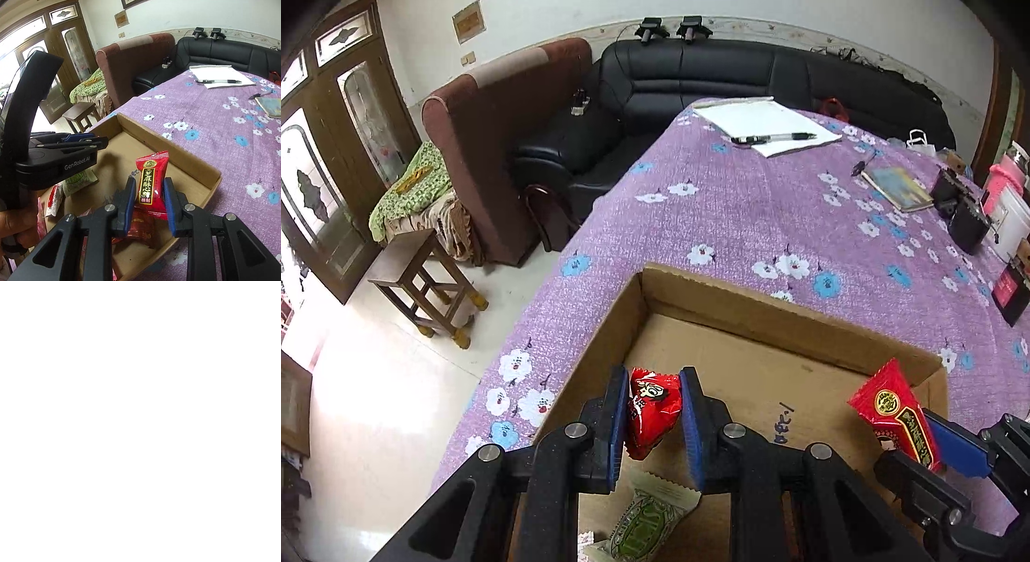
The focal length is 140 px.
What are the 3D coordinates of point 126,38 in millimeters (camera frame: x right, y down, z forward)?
(-266, -1739, 1840)

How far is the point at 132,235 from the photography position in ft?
0.343

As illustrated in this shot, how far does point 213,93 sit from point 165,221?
31.6 cm

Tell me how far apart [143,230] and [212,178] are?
88mm

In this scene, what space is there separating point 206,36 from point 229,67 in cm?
109.7

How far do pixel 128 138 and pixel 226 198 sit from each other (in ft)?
0.599

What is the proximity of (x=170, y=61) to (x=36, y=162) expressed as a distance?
1556 millimetres

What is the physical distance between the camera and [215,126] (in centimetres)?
21.1

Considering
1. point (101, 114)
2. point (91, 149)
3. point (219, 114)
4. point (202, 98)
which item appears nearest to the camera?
point (91, 149)

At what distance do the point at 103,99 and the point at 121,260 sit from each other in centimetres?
151.2

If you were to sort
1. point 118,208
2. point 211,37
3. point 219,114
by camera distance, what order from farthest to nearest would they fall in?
1. point 211,37
2. point 219,114
3. point 118,208

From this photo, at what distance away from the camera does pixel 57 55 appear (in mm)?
2010

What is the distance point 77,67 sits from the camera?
8.140ft

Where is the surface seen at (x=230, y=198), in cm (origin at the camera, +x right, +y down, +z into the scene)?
(10.6, 6.8, 12.4)

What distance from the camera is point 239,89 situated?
291 millimetres

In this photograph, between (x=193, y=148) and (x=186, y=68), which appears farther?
(x=186, y=68)

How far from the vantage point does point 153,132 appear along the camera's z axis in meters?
0.181

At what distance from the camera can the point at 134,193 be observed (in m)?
0.100

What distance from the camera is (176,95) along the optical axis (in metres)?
0.316

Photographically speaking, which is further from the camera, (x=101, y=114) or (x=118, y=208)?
(x=101, y=114)

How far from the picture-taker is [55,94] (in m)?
2.387

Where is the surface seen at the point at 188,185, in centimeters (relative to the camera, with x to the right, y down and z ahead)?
(5.8, 5.4, 15.2)

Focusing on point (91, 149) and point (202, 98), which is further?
point (202, 98)
